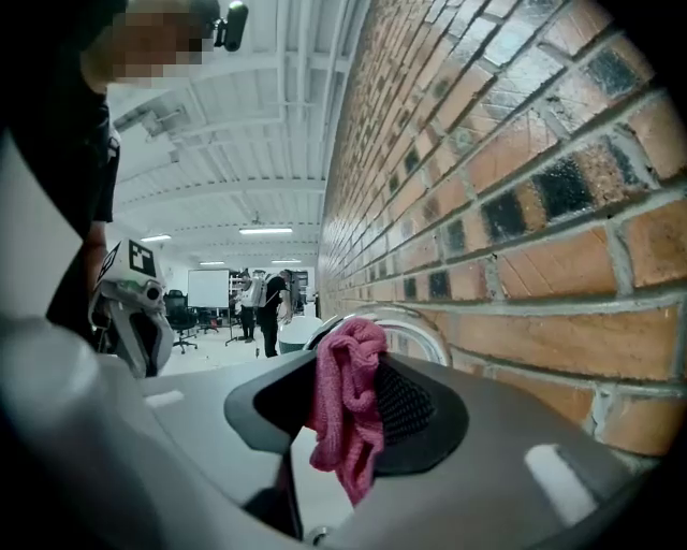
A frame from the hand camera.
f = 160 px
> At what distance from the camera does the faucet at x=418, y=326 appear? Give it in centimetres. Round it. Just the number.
12
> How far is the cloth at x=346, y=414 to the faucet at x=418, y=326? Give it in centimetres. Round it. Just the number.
8
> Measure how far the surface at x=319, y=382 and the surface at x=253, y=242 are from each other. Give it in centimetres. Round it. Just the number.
448
